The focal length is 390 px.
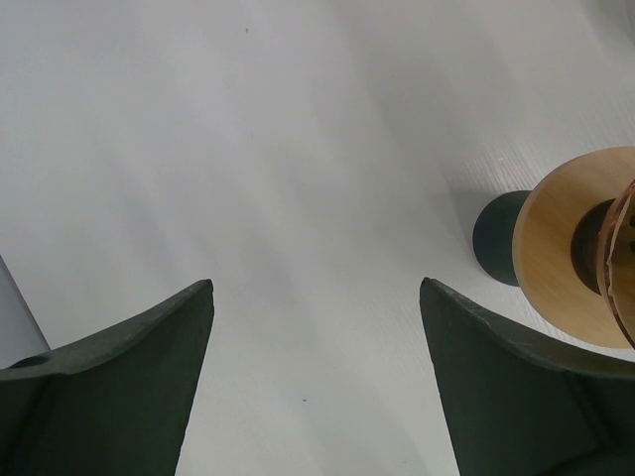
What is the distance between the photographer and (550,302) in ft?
0.764

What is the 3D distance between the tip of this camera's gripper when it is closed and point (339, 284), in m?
0.236

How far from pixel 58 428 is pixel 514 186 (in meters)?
0.390

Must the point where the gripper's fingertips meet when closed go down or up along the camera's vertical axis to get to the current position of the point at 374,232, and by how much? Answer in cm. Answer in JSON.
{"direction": "up", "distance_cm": 2.6}

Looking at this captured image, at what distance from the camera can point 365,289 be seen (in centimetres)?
38.2

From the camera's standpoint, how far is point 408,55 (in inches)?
14.46

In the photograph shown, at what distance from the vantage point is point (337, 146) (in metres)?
0.376

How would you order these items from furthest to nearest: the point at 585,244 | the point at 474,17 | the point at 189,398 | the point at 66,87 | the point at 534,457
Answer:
the point at 66,87 > the point at 474,17 > the point at 585,244 > the point at 189,398 > the point at 534,457

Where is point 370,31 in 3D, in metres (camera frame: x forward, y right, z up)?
(0.369, 0.048, 0.201)

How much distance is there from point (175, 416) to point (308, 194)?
0.289m

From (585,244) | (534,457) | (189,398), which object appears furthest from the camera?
(585,244)

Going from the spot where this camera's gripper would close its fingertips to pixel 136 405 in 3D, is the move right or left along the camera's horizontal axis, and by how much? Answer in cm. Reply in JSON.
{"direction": "left", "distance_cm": 4.0}

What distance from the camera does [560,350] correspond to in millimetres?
80

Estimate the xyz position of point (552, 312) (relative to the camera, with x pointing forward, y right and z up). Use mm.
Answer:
(234, 141, -44)

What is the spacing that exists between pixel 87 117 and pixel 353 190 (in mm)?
280

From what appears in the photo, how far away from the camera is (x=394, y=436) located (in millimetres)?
389

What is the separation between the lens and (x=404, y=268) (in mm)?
379

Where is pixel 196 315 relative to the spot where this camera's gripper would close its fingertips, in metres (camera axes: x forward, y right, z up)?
(-0.021, -0.039, -0.007)

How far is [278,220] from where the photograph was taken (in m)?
0.384

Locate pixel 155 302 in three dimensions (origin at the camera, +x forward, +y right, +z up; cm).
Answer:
(39.6, -17.0, -6.3)

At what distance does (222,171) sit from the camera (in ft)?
1.262

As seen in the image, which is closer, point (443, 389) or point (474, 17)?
point (443, 389)

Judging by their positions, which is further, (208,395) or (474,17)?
(208,395)

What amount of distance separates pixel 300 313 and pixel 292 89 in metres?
0.220

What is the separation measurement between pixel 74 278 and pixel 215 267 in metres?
0.151

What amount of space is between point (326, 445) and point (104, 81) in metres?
0.433

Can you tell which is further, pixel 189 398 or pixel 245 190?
pixel 245 190
